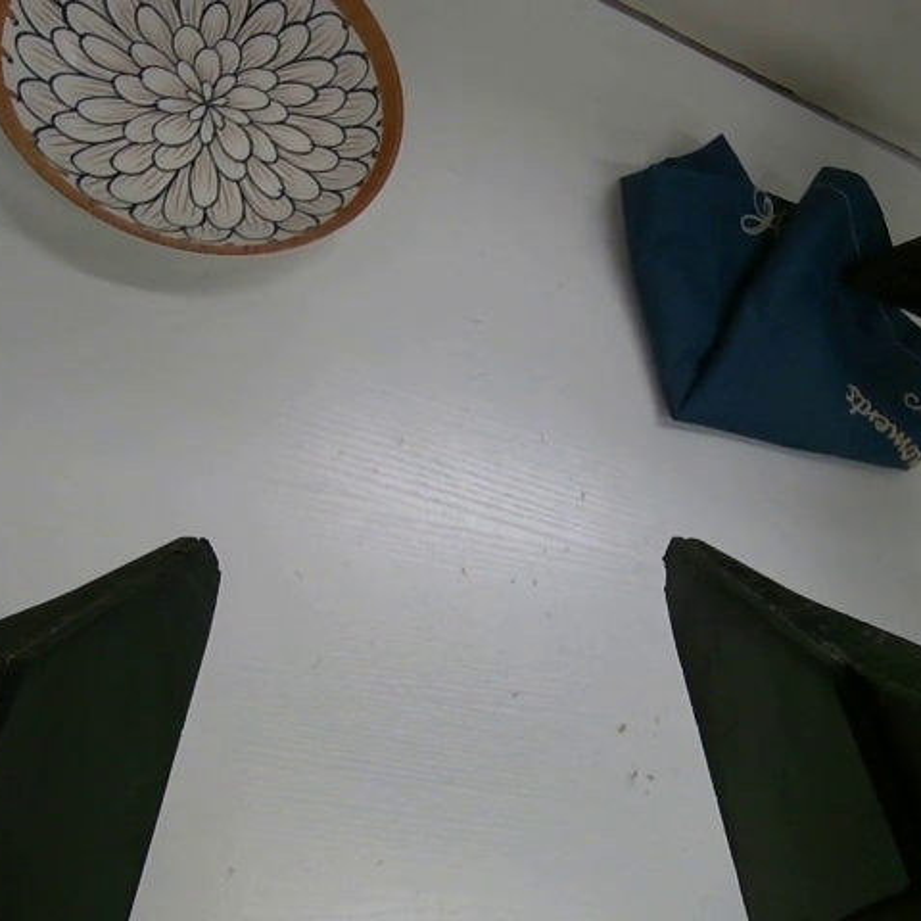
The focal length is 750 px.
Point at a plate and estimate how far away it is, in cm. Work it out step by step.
Location: (213, 125)
Edges: (2, 127), (401, 127)
Span in pixels = 401 - 2 = 399 px
True span ≈ 19.3 cm
Depth = focal length × true span / span in pixels = 750 × 19.3 / 399 = 36.3 cm
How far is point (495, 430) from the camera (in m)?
0.43
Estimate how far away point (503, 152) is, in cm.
47.6
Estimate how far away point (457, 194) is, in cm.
45.7
